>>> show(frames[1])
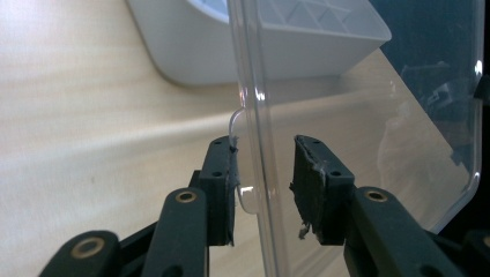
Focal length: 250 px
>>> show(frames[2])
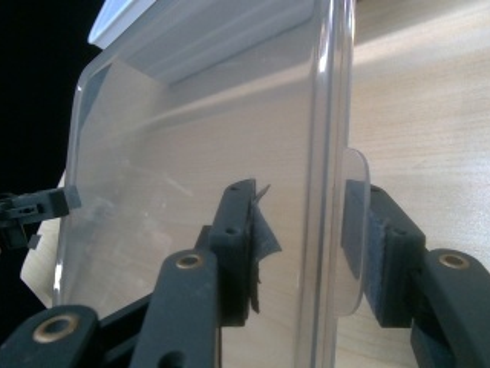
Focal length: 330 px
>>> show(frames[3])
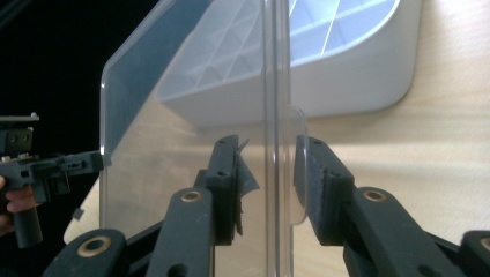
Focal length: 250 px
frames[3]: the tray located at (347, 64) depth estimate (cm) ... 17.9
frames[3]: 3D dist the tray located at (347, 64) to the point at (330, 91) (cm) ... 3.8
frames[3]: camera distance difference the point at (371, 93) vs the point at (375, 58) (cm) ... 2.8
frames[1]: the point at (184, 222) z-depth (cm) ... 5.8
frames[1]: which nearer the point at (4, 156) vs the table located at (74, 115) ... point at (4, 156)
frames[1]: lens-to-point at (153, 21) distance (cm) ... 18.9
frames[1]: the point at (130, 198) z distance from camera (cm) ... 15.6
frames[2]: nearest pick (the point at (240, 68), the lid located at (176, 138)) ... point at (240, 68)
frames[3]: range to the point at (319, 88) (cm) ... 21.5
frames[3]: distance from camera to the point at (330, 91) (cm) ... 21.4
